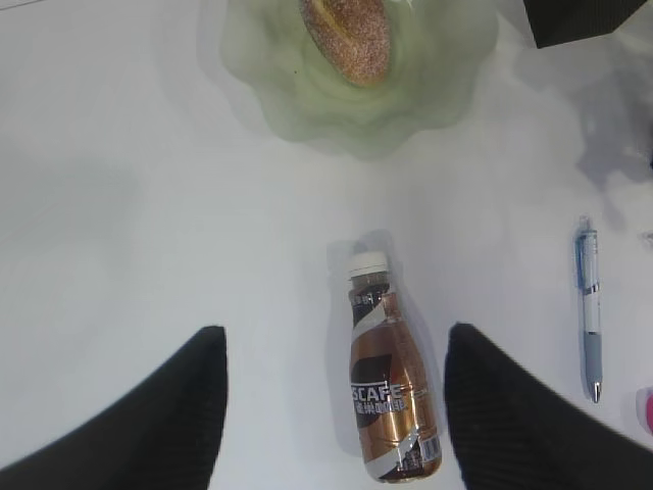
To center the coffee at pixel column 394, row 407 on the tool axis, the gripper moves 4.4 centimetres to the right and 17.3 centimetres down.
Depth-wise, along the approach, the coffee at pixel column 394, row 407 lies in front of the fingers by 18.6 centimetres.
